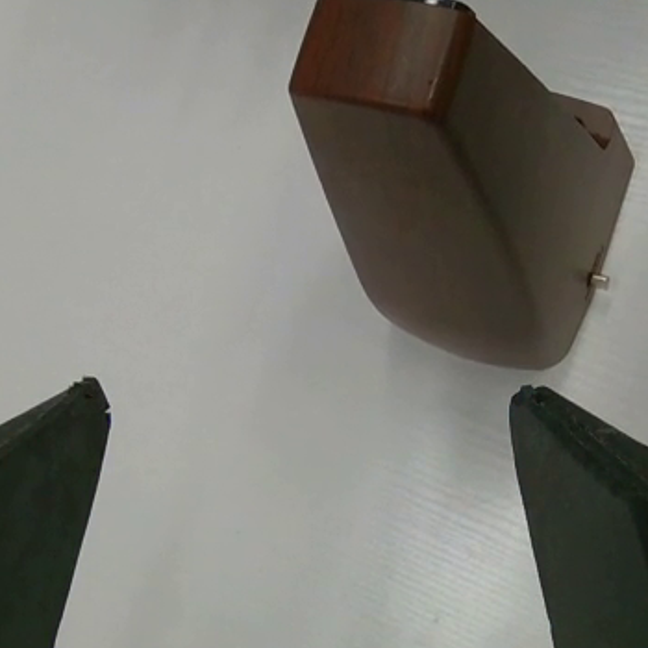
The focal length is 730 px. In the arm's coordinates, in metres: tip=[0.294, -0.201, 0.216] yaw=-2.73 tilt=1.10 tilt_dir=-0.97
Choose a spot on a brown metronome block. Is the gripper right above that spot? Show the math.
Brown metronome block: at (474, 184)
Going straight down, the gripper lands at: (482, 430)
Gap right in the image ≈ 0.030 m
Gap up in the image ≈ 0.054 m
Image right, in the arm's axes = (cos(yaw), sin(yaw)) = (cos(-2.73), sin(-2.73)) = (-0.916, -0.400)
Image up, in the arm's axes = (-sin(yaw), cos(yaw)) = (0.400, -0.916)
Move = gap right · image right + gap up · image up = 0.030 · (-0.916, -0.400) + 0.054 · (0.400, -0.916) = (-0.006, -0.061) m
Goal = tip + move = (0.294, -0.201) + (-0.006, -0.061) = (0.288, -0.262) m
Length of the move = √((-0.006)² + (-0.061)²) = 0.061 m
Lined up (within 0.02 m)? 0.061 ≥ 0.02, so no
